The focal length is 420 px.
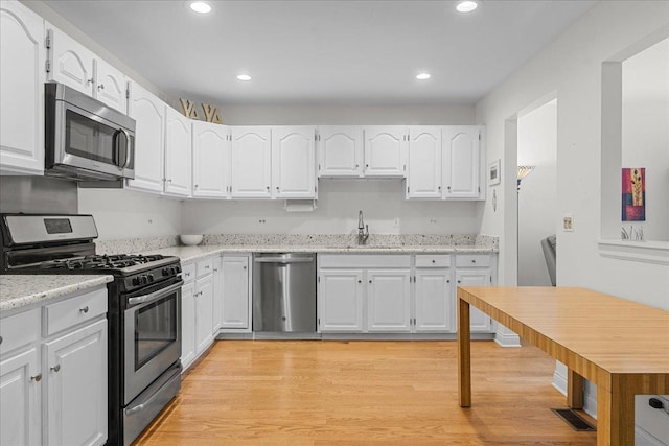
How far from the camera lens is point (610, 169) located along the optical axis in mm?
2545

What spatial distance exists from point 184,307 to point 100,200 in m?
1.03

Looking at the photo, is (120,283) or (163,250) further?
(163,250)

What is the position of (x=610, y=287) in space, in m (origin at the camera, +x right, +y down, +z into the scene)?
(1.63, 0.38, 2.46)

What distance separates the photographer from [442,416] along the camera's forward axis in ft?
8.38

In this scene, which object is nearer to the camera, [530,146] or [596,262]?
[596,262]

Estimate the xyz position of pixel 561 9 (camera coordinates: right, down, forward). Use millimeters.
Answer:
(1450, -1360, 2648)

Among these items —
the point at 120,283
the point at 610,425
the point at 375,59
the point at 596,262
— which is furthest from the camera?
the point at 375,59

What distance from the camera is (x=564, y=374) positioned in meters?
2.91

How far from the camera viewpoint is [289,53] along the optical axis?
331 cm

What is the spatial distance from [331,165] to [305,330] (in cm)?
176

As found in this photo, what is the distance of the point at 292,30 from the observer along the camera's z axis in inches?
115

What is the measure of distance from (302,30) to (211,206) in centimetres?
255

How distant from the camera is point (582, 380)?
2.67 m

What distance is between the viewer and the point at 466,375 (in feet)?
8.77

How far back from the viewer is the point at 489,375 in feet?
10.7

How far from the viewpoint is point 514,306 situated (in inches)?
82.7

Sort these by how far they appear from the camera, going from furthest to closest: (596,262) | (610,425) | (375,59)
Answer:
1. (375,59)
2. (596,262)
3. (610,425)

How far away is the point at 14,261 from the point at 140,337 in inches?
28.9

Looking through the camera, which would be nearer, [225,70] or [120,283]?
[120,283]

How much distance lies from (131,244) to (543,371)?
3.56 metres

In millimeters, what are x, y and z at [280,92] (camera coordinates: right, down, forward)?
(-559, -1356, 4309)

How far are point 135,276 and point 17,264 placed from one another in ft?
1.90
